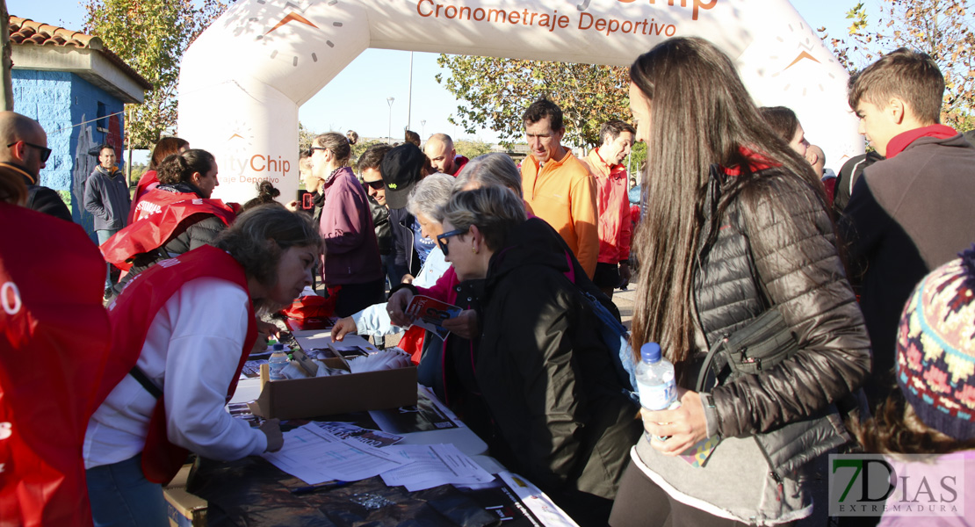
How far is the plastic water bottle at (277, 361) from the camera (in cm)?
271.1
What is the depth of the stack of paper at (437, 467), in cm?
188.7
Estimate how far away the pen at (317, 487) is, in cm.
177.1
